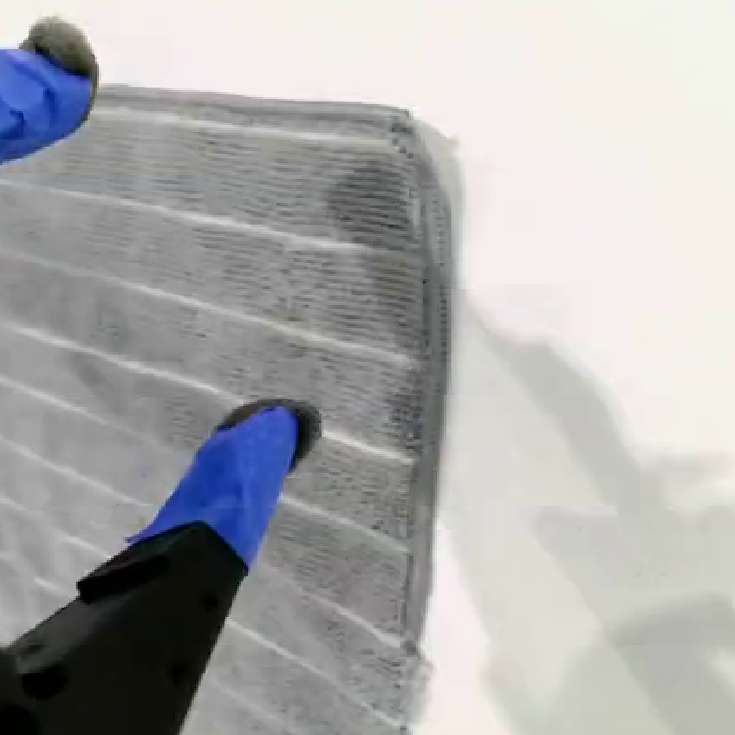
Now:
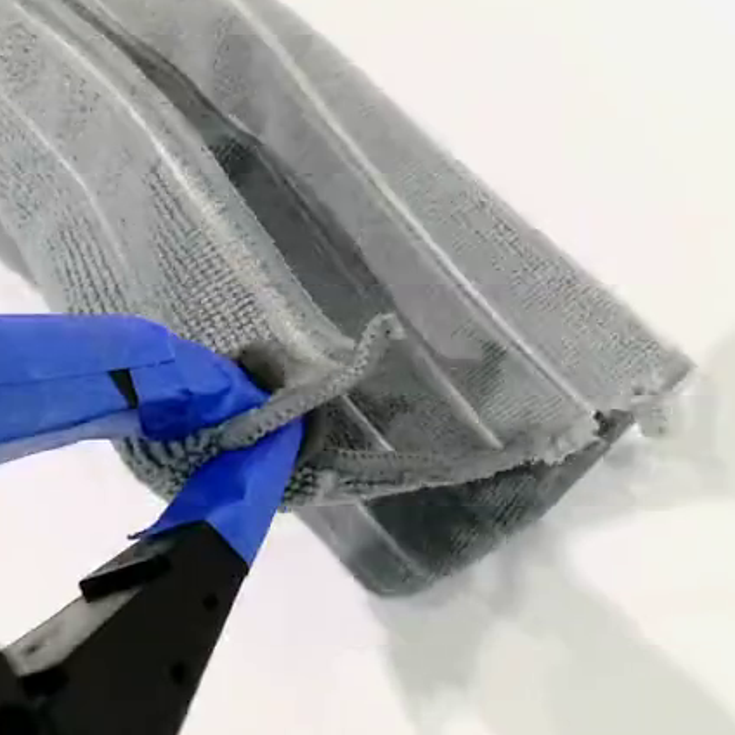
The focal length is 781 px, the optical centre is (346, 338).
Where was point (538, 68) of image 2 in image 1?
out of view
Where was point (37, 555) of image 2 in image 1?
out of view
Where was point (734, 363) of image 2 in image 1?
out of view
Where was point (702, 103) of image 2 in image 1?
out of view
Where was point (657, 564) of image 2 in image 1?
out of view
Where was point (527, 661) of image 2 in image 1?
out of view
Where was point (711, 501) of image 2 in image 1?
out of view
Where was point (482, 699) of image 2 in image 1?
out of view
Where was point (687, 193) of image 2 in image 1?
out of view
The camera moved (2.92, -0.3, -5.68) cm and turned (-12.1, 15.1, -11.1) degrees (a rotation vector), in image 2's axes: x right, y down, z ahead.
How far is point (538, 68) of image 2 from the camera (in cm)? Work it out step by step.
Same point in image 1: out of view, so can't triangulate
Estimated depth ≈ 18.4 cm
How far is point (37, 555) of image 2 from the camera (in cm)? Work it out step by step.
Same point in image 1: out of view, so can't triangulate
Estimated depth ≈ 31.5 cm
